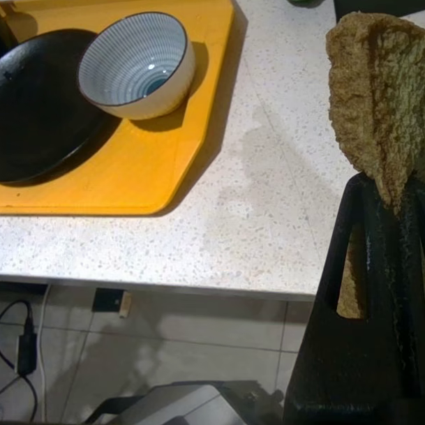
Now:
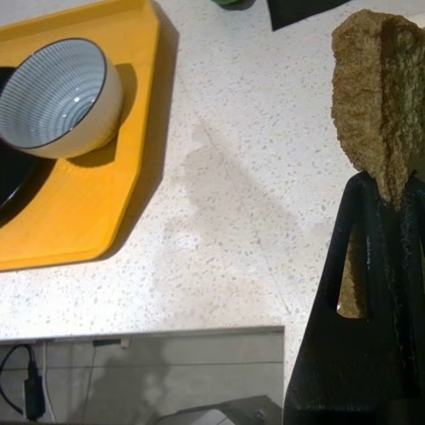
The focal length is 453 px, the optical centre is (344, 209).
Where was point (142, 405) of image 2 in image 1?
[133, 374]
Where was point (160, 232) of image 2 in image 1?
[214, 198]
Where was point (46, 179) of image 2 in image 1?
[110, 137]
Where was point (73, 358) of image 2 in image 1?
[70, 320]
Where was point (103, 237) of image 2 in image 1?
[161, 196]
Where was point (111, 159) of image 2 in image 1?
[175, 126]
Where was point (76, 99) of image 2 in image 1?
[149, 67]
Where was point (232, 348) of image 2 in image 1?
[229, 331]
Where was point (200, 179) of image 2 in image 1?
[256, 156]
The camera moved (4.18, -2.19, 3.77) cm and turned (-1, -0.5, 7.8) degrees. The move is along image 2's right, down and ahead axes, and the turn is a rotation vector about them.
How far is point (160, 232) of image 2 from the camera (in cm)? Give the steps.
In image 1: (214, 198)
Lens distortion: small
With the camera's turn undone = (214, 198) rotated by (1, 0.5, -7.8) degrees = (217, 208)
Shift in x = 217 - 160 = 57 px
Pixels from centre = 217 - 344 = -127 px
Depth = (focal length * move right - pixels from centre * move ahead) / shift = (453 * 4.18 - (-127) * 3.77) / 57 = (1893.54 - (-478.79)) / 57 = 2372.33 / 57 = 41.6 cm
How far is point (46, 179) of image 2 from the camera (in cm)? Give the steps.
In image 1: (110, 137)
Lens distortion: small
With the camera's turn undone = (110, 137) rotated by (1, 0.5, -7.8) degrees = (106, 161)
Shift in x = 106 - 46 = 60 px
Pixels from centre = 106 - 344 = -238 px
Depth = (focal length * move right - pixels from centre * move ahead) / shift = (453 * 4.18 - (-238) * 3.77) / 60 = (1893.54 - (-897.26)) / 60 = 2790.8 / 60 = 46.5 cm
